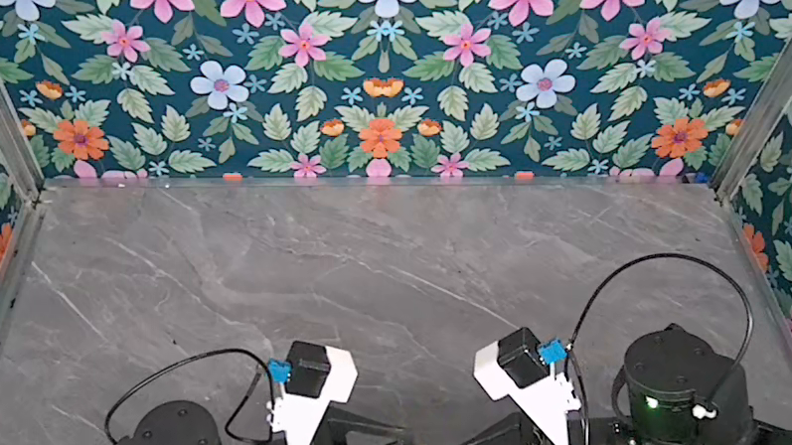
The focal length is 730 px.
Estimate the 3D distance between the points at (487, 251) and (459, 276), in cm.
7.3
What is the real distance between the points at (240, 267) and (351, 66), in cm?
35.0
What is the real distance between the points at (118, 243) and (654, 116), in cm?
88.0
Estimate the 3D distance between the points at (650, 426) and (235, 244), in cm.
77.1
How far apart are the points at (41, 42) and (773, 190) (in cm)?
114.3
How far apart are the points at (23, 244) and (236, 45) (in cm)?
48.6
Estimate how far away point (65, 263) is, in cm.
112.7
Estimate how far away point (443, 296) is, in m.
1.09
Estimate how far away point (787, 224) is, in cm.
111.4
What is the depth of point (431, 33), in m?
1.06
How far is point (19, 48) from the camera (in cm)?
106.3
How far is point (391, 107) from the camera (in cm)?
116.0
